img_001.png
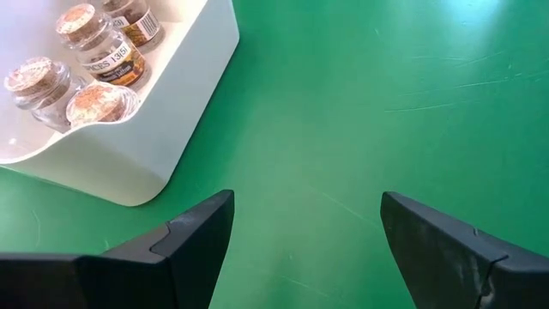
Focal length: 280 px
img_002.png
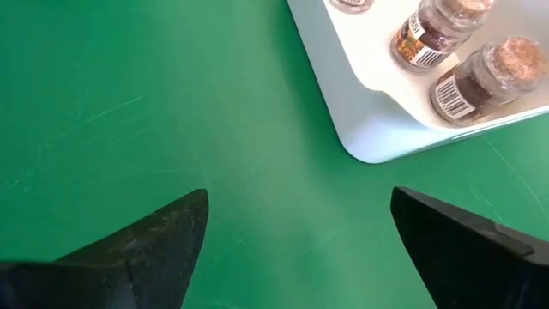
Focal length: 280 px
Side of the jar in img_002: right.
